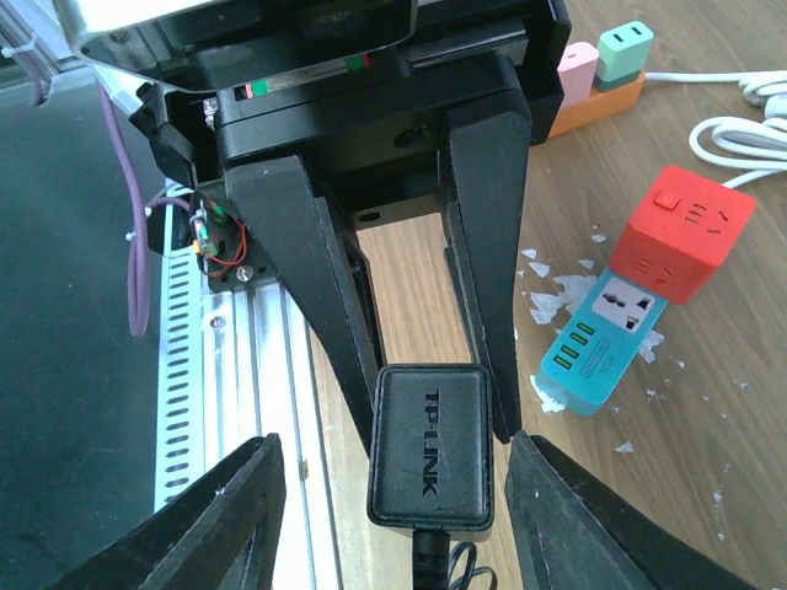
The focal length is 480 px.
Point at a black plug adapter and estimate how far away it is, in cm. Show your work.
Position in the image: (431, 473)
Endpoints: (370, 476), (491, 476)
Span in the image = 491 - 370 = 121 px
True span ≈ 2.5 cm
Distance = focal length · true span / span in the image = 480 · 2.5 / 121 = 9.9 cm
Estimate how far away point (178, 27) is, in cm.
7.2
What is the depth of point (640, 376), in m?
0.351
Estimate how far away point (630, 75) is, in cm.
43.3
